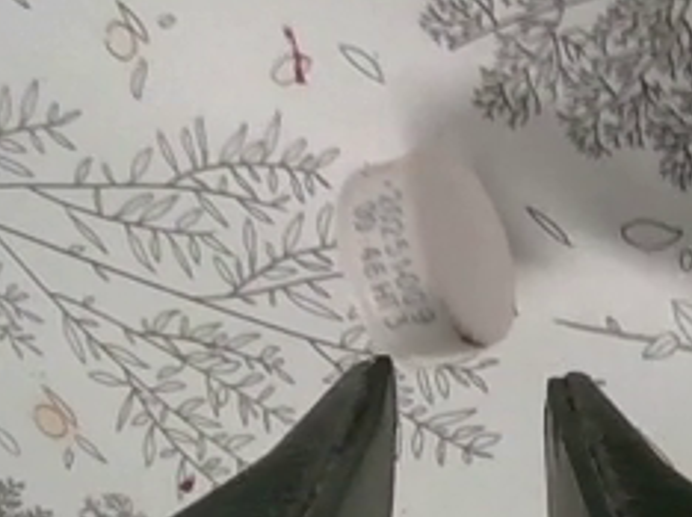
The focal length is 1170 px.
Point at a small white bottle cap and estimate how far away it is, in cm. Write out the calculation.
Location: (424, 246)
Opposite edges: (393, 161), (457, 352)
Span in pixels = √((457 - 393)² + (352 - 161)²) = 201 px
Physical span ≈ 3.0 cm
Depth = focal length × physical span / span in pixels = 1170 × 3.0 / 201 = 17.5 cm
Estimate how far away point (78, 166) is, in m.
0.199
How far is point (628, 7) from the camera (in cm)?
15.6
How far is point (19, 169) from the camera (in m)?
0.204
